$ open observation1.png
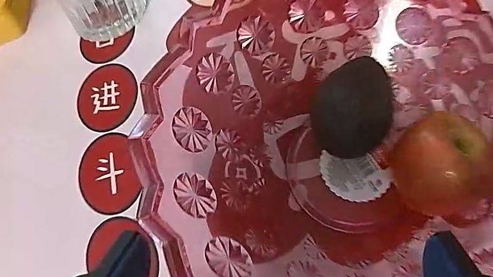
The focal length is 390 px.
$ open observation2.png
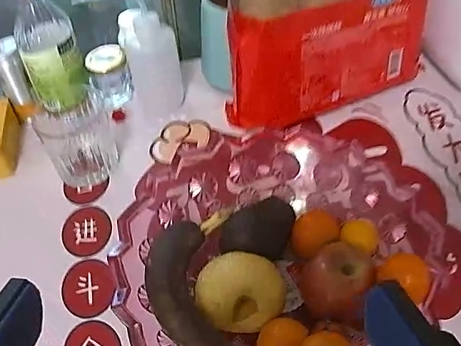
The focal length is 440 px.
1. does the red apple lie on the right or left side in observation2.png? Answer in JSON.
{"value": "right"}
